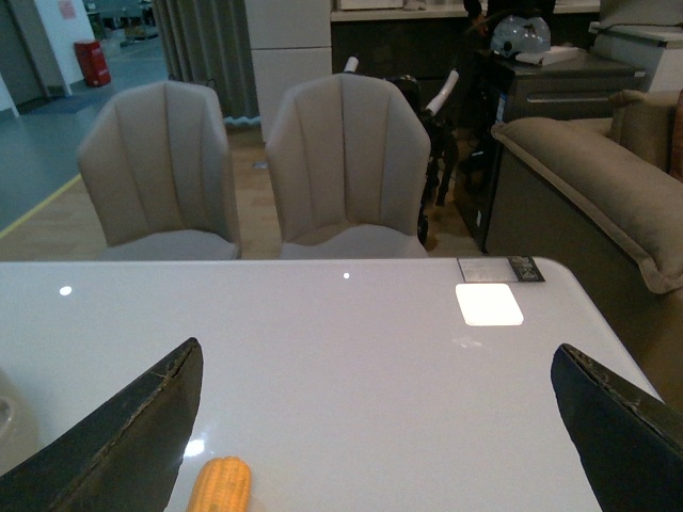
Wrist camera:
Operator: Project the fingertip-to-corn located at (221, 490) vector onto the approach axis: how long is it?
Robot: 0.142 m.
Operator: what correction lines the end effector up with the corn located at (221, 490)? horizontal and vertical
Robot: Roughly 0.114 m to the left and 0.289 m down.
